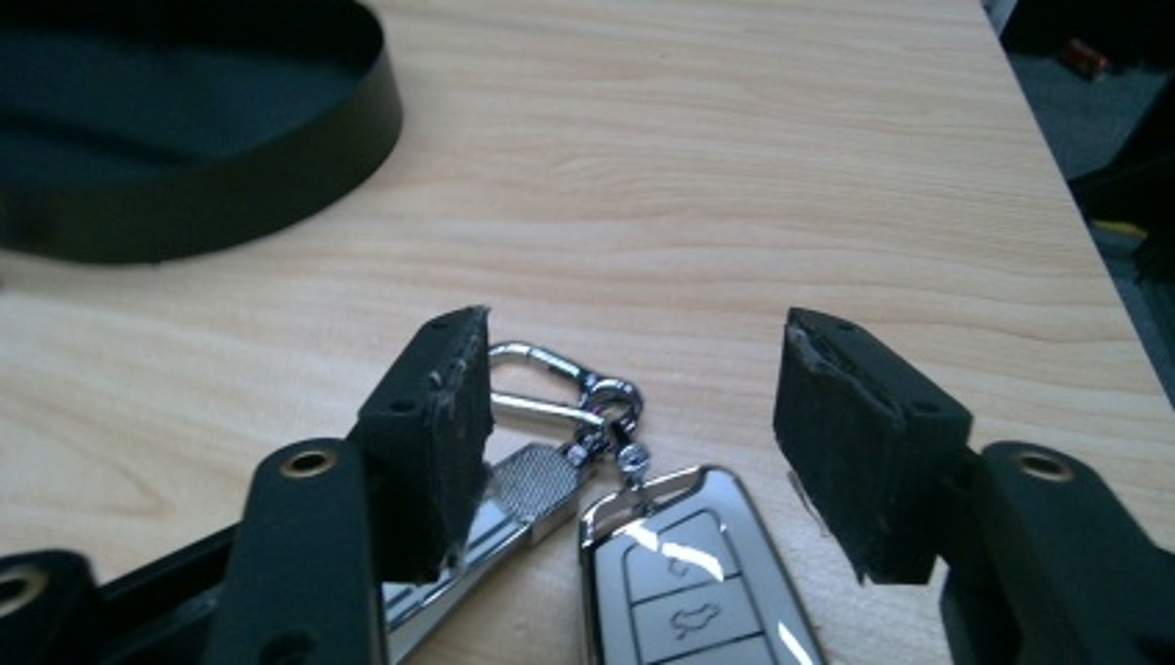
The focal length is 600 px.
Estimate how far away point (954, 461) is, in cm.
6.9
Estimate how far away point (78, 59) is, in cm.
28.1
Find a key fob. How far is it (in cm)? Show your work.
Pixel: (691, 602)
Edge pixels: (583, 565), (782, 565)
Size in the image = 782 - 583 = 199 px
Physical size ≈ 3.6 cm
Distance from the camera = focal length · physical size / size in the image = 600 · 3.6 / 199 = 10.9 cm
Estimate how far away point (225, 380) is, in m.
0.158
